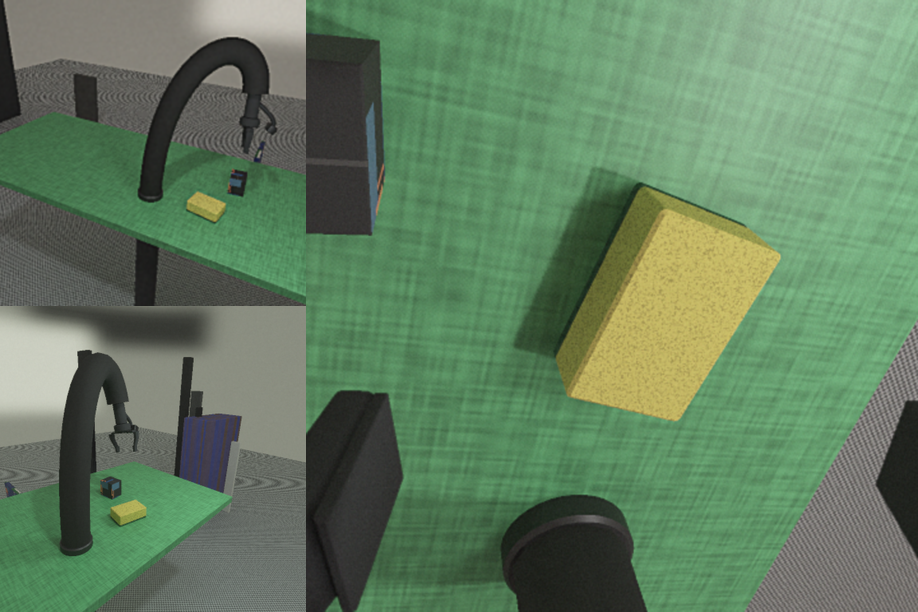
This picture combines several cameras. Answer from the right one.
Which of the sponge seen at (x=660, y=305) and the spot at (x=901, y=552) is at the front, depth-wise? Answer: the sponge seen at (x=660, y=305)
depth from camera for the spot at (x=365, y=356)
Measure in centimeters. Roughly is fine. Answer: 30 cm
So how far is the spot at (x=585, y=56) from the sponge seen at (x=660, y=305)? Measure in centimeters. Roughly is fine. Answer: 12 cm
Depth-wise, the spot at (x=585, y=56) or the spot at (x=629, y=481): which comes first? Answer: the spot at (x=585, y=56)
